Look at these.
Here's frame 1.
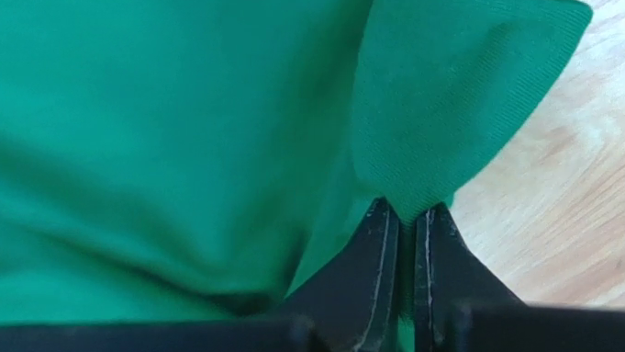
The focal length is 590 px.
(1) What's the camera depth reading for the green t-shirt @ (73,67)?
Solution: ~16.9cm
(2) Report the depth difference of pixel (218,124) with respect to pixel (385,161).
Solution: ~2.6cm
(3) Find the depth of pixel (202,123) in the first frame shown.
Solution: ~17.0cm
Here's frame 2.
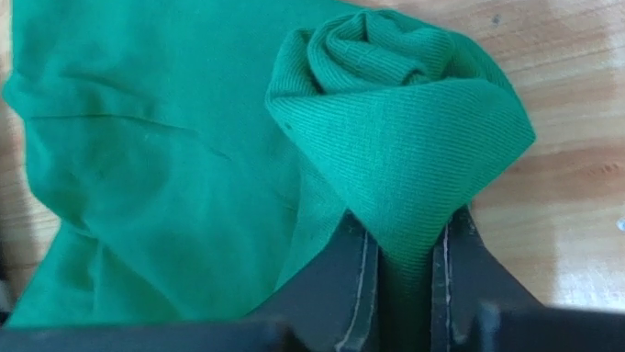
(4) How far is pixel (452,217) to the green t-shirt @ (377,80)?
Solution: ~3.6cm
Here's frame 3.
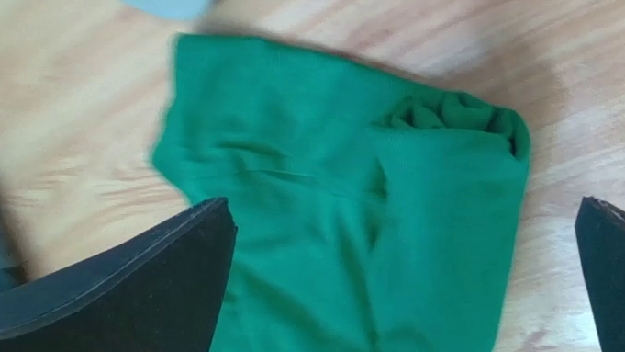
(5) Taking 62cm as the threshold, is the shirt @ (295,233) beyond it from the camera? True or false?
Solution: false
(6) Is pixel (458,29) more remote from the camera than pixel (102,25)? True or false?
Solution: false
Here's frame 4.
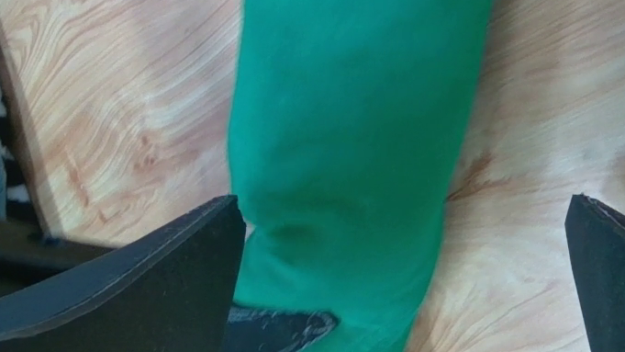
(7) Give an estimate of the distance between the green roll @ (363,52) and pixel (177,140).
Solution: ~15.8cm
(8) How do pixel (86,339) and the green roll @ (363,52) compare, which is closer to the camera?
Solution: pixel (86,339)
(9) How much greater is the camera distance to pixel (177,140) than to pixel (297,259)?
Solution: ~11.8cm
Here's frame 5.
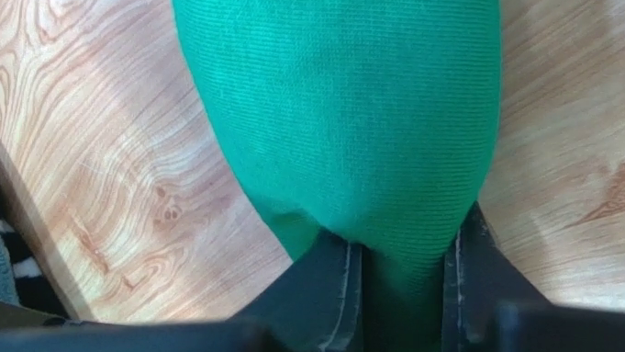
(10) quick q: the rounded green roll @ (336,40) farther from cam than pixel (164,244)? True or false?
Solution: false
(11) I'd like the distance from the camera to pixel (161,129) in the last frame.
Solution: ~25.2cm
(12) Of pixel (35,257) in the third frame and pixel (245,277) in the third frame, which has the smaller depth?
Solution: pixel (245,277) in the third frame
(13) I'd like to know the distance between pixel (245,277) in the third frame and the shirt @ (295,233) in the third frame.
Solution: ~4.3cm
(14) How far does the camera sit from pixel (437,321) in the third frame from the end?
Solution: ~22.7cm
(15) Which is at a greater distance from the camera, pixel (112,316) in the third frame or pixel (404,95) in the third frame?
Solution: pixel (404,95) in the third frame
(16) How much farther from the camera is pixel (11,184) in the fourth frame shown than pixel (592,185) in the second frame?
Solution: 28.8cm
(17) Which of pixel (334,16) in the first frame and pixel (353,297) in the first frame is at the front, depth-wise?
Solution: pixel (353,297) in the first frame
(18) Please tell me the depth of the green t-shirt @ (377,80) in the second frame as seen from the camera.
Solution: ~13.6cm
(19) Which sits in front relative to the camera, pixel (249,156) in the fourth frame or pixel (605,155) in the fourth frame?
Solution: pixel (605,155) in the fourth frame
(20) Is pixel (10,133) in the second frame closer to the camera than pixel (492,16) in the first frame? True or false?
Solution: false
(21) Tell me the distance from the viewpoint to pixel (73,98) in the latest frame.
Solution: ~29.1cm
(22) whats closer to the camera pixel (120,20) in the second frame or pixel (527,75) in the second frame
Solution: pixel (527,75) in the second frame
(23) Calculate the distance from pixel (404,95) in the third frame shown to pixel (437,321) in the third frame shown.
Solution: ~9.8cm
